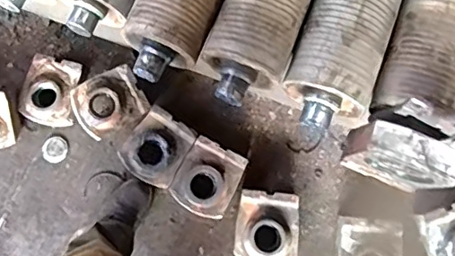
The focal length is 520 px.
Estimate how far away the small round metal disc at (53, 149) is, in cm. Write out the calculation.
Edges: (55, 135), (55, 164)
True span: about 8.4 cm
Span in the image = 164 - 135 = 29 px
Distance from the camera = focal length * true span / span in the image = 520 * 8.4 / 29 = 150.6 cm
